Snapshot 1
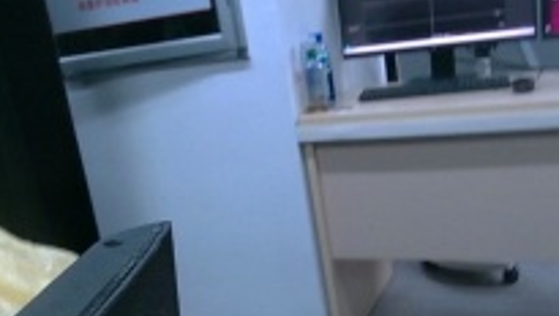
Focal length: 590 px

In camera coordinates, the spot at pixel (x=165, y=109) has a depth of 174 cm.
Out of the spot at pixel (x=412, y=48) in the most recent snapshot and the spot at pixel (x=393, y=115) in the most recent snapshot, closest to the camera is the spot at pixel (x=393, y=115) in the most recent snapshot.
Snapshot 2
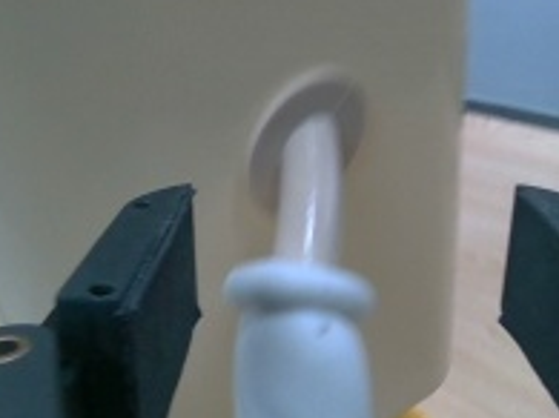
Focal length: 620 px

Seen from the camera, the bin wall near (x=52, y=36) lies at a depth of 12 cm.
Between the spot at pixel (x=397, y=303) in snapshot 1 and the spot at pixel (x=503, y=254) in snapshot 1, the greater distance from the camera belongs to the spot at pixel (x=397, y=303) in snapshot 1.
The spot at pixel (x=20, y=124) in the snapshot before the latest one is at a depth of 159 cm.
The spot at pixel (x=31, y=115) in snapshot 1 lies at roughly 157 cm from the camera.
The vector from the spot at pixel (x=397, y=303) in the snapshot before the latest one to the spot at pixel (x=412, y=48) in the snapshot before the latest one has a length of 85 cm.
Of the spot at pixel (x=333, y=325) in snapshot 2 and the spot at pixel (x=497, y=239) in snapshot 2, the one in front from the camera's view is the spot at pixel (x=333, y=325) in snapshot 2.
